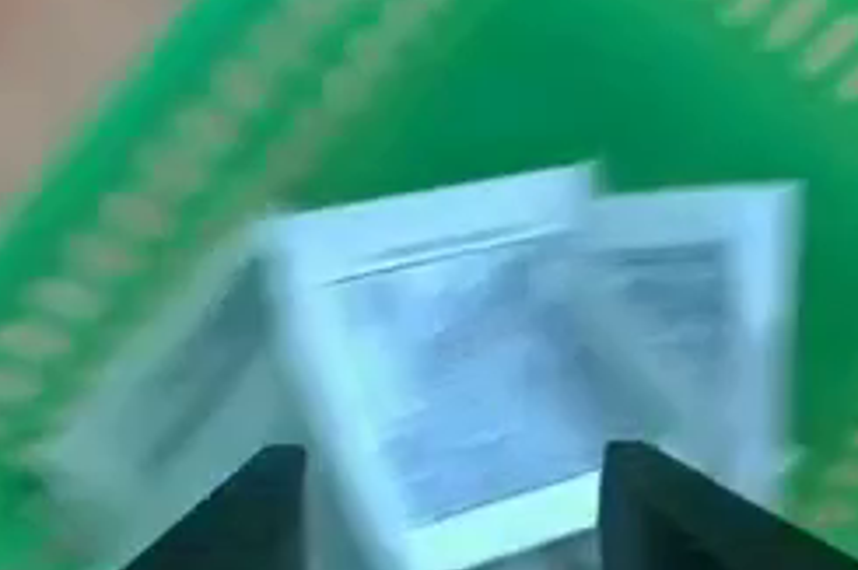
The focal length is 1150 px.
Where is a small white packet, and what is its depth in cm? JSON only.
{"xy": [443, 372], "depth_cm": 15.2}
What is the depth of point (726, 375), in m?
0.141
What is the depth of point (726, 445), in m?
0.140
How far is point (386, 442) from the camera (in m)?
0.146
